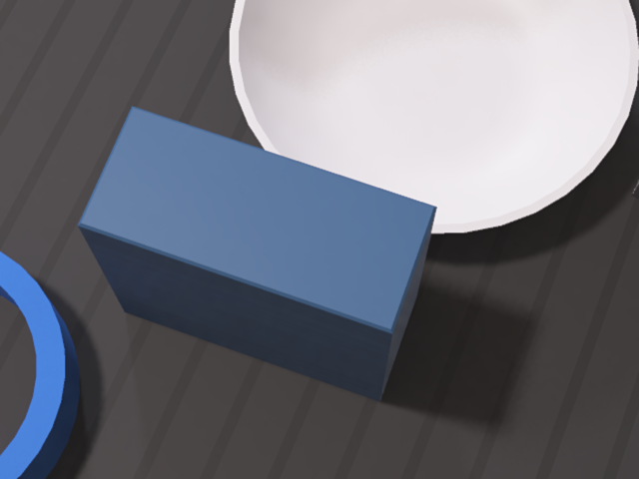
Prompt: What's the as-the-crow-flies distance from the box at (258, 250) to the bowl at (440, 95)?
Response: 13.1 cm

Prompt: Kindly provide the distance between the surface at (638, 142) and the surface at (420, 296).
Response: 9.6 cm

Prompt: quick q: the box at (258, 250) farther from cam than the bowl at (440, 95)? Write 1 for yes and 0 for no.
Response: 0

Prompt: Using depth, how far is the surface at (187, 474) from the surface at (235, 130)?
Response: 12.1 cm

